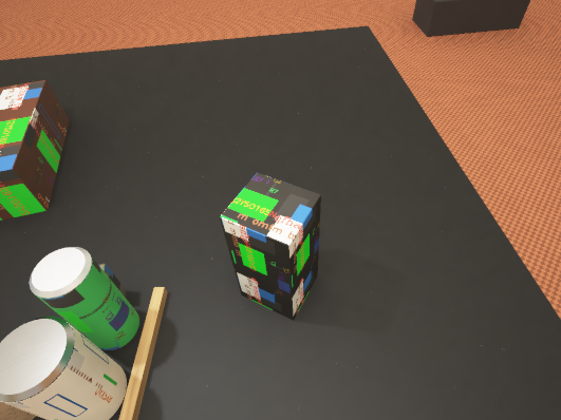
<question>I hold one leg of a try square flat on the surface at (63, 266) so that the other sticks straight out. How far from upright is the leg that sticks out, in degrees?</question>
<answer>0</answer>
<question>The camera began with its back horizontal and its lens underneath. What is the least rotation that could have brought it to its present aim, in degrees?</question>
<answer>41</answer>
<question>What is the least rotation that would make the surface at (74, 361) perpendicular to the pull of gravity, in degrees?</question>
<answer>89</answer>
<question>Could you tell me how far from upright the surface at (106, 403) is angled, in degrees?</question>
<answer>0</answer>
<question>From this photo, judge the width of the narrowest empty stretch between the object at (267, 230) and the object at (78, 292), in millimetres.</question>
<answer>122</answer>
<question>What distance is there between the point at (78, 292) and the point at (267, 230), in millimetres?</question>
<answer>176</answer>
